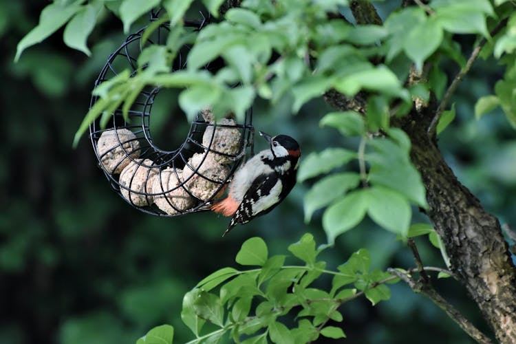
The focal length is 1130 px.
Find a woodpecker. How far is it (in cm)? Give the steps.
Location: (261, 181)
Endpoints: (222, 234), (295, 141)
Apparent size = √((295 − 222)² + (234 − 141)²) = 118 px
True size ≈ 19.8 cm
Distance from the camera = focal length × true size ÷ apparent size = 1130 × 19.8 ÷ 118 = 189.6 cm
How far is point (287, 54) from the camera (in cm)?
117.7
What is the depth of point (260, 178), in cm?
187.6
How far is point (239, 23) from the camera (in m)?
1.223
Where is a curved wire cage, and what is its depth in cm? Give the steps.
Location: (157, 164)
Endpoints: (110, 56), (205, 210)
Apparent size = √((205 − 110)² + (210 − 56)²) = 181 px
True size ≈ 28.5 cm
Distance from the camera = focal length × true size ÷ apparent size = 1130 × 28.5 ÷ 181 = 177.9 cm
